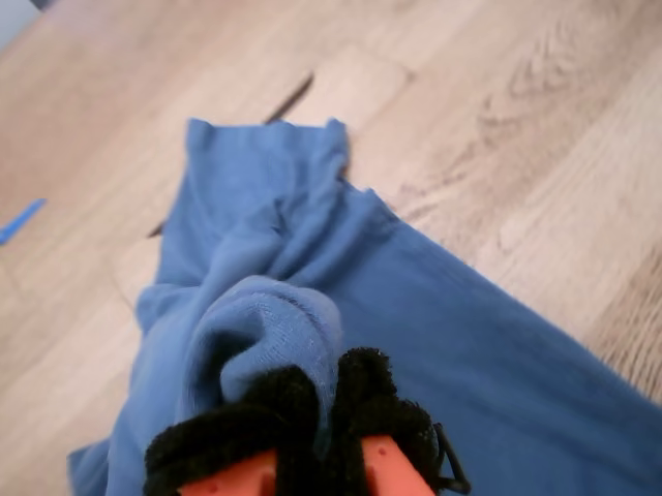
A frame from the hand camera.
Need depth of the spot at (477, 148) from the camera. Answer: 256 millimeters.
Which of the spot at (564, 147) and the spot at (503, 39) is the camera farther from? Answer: The spot at (503, 39).
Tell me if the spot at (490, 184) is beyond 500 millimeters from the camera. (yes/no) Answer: No.
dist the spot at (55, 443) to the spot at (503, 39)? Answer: 488 millimeters.
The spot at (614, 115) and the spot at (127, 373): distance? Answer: 404 millimeters.
